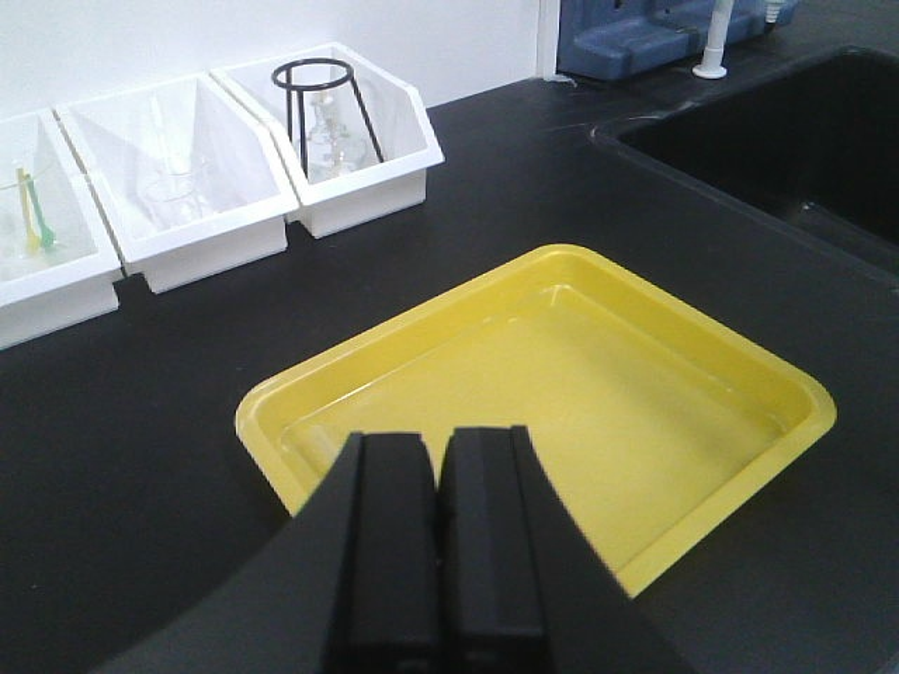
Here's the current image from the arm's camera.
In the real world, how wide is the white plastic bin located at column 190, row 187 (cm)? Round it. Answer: Around 15 cm across.
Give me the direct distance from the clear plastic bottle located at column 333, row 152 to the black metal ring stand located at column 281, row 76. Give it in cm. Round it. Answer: Approximately 9 cm.
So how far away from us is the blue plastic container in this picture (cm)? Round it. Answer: That's 96 cm.
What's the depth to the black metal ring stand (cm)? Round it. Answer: Estimated at 72 cm.
